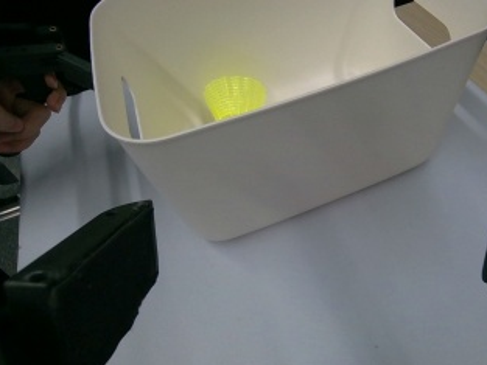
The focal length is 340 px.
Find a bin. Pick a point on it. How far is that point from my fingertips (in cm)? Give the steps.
Where the fingertips would meet: at (312, 206), depth ~ 11.2 cm
Bin: at (291, 163), depth ~ 23.1 cm
Ahead = object depth - fingertip depth = 23.1 - 11.2 = 11.9 cm
Right of the fingertips ~ -0.5 cm
Down from the fingertips ~ -2.2 cm
Straight-line distance = sqrt(ahead**2 + right**2 + down**2) = sqrt(11.9**2 + (-0.5)**2 + (-2.2)**2) = 12.1 cm
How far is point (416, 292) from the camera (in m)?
0.263
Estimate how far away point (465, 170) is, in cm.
32.2
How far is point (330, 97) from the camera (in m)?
0.190
